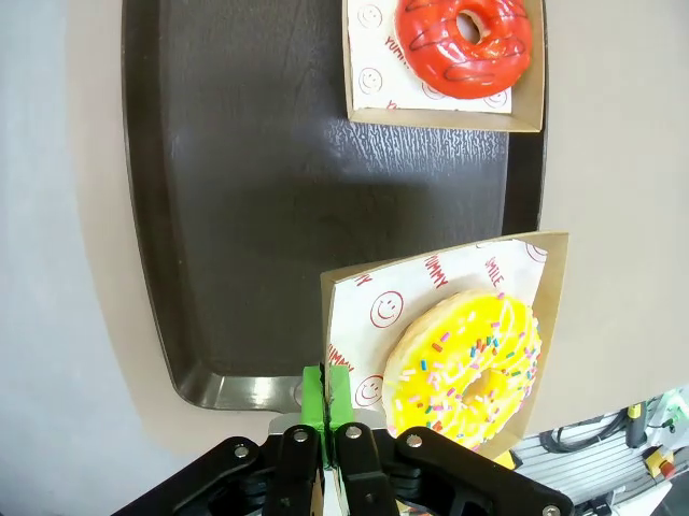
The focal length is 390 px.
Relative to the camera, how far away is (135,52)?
212 millimetres

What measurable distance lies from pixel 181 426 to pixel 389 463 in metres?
0.326

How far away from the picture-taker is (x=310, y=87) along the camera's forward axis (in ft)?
0.802

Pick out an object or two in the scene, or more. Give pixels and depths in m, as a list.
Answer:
- yellow donut (465, 367): 0.164 m
- boxed red donut (463, 41): 0.199 m
- cardboard box (345, 324): 0.147 m

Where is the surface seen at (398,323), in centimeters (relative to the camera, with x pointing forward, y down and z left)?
(15.8, 2.4, -2.5)

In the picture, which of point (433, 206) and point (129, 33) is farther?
point (433, 206)

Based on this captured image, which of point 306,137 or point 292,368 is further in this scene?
point 292,368

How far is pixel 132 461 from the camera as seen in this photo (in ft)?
1.242

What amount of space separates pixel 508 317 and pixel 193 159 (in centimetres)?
22.6

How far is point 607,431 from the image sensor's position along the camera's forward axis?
616 mm

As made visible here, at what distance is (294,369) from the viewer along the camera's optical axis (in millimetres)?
327

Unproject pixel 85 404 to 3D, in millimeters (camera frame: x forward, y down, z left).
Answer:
(340, 149, 271)

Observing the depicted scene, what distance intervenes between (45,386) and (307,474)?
1.339 ft

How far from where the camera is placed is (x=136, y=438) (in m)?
0.359

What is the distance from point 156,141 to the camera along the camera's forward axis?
0.248 meters

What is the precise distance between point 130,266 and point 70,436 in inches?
10.63

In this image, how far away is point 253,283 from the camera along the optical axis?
0.295 metres

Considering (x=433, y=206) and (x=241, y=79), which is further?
(x=433, y=206)
